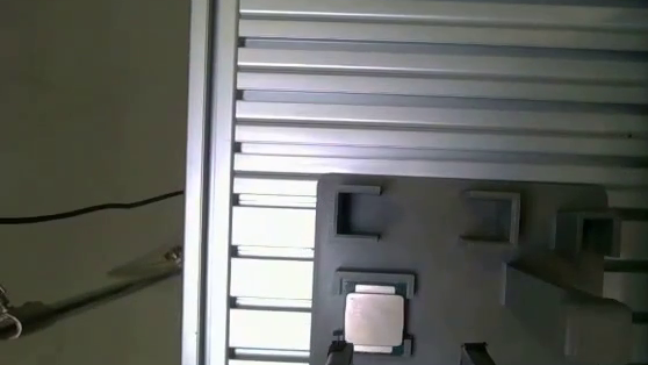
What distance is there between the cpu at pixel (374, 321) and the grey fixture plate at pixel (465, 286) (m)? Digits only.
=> 0.073
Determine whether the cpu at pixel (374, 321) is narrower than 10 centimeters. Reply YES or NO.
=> YES.
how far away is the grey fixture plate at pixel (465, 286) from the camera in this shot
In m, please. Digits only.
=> 0.344
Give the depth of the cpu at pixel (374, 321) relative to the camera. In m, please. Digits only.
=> 0.330
